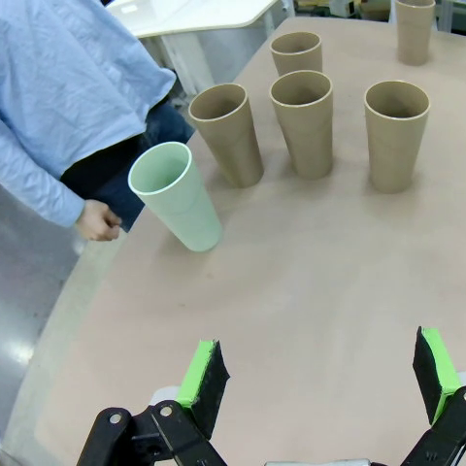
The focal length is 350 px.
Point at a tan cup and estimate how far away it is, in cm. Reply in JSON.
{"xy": [236, 135], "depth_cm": 48.5}
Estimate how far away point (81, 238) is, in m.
1.879
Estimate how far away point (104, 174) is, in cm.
73.3
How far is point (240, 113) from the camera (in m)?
0.459
